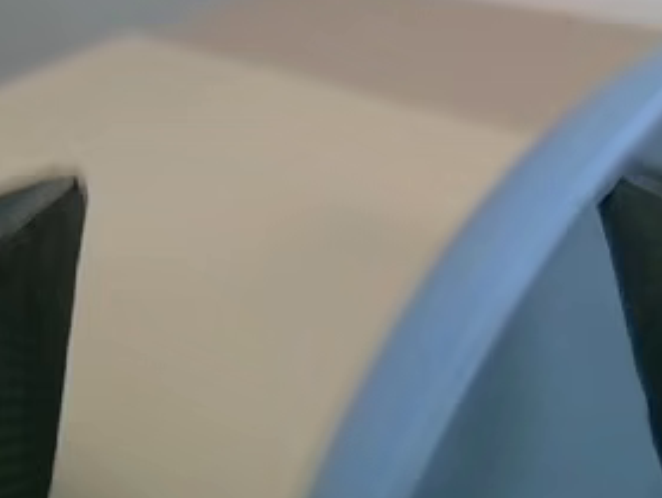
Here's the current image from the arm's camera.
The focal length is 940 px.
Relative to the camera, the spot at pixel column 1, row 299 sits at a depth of 70 mm.
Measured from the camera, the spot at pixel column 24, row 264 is 76 mm away.
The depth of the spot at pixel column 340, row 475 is 81 mm.
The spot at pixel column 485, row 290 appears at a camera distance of 82 mm.
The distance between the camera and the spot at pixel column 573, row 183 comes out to 88 mm.
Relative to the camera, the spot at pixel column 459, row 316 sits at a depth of 81 mm.
